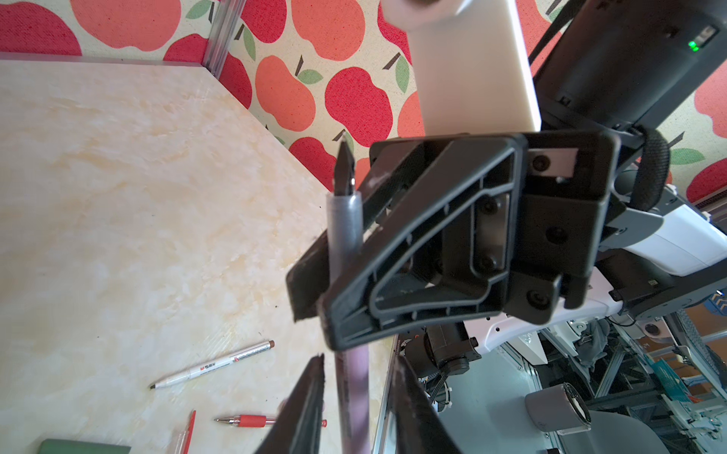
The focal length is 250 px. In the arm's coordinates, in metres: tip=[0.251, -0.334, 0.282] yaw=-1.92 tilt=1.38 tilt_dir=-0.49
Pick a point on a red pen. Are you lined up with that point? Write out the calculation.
Red pen: pixel (251, 421)
Going straight down, the gripper lands at: (355, 368)
Error right in the image ~ 0.049 m (measured parallel to the ground, though from here the point appears left of the landing spot)
Error up in the image ~ 0.043 m (measured parallel to the ground, though from here the point appears below the landing spot)
Image right, in the arm's axes = (cos(yaw), sin(yaw)) = (cos(-1.92), sin(-1.92)) = (-0.342, -0.940)
Image up, in the arm's axes = (-sin(yaw), cos(yaw)) = (0.940, -0.342)
Move = error right * image right + error up * image up = 0.049 * (-0.342, -0.940) + 0.043 * (0.940, -0.342) = (0.024, -0.061) m
Target = tip + move = (0.251, -0.334) + (0.024, -0.061) = (0.275, -0.395) m
Distance to move = sqrt(0.024**2 + (-0.061)**2) = 0.066 m
Lined up (within 0.02 m)? 0.066 >= 0.02, so no
